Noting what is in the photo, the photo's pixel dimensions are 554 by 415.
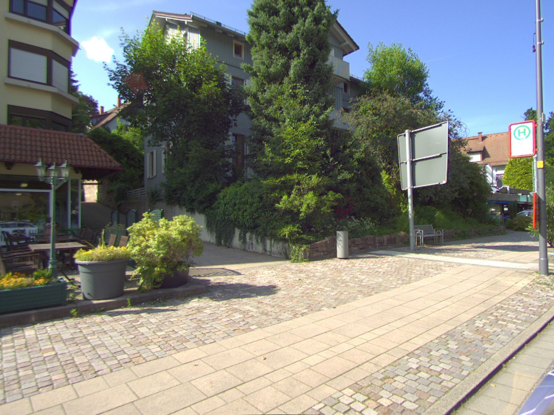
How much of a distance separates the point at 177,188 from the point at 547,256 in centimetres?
1334

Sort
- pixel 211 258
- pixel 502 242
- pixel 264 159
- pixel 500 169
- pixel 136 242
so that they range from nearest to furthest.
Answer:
pixel 136 242
pixel 211 258
pixel 264 159
pixel 502 242
pixel 500 169

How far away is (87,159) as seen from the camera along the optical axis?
1335 cm

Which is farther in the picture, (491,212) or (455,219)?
(491,212)

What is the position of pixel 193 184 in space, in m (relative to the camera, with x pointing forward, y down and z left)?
(14.45, -0.92, 3.52)

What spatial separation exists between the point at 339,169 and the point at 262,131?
3391mm

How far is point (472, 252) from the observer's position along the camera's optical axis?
10933mm

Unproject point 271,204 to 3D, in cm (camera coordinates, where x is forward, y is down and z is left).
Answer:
(1122, -10, 18)

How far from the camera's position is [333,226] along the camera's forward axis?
12.2 metres

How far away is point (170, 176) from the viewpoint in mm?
15876

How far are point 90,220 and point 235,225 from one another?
11.9 meters

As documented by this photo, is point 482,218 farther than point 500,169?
No

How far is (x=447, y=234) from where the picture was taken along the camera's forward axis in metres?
15.5

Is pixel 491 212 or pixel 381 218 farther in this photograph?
pixel 491 212

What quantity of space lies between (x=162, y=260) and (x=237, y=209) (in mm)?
5462

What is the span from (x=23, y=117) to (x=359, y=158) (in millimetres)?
14672

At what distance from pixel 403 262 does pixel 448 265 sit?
1.09 metres

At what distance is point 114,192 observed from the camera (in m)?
24.7

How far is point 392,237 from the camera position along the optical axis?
1278cm

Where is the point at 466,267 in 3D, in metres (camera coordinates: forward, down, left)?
(8.17, 1.39, -4.53)

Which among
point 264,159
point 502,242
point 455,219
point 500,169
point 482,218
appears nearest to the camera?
point 264,159

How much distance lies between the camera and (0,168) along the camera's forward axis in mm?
12745

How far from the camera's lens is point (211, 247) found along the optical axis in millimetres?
12664
